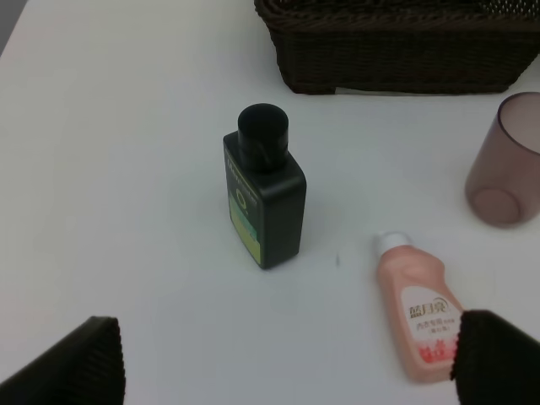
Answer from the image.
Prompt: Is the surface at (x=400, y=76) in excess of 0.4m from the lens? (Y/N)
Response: Y

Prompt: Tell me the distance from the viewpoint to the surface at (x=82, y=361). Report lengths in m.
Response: 0.094m

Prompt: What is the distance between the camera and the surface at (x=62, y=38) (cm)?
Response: 59.6cm

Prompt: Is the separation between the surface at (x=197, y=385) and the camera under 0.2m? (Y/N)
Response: N

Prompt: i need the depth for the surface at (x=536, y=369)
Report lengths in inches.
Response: 3.5in

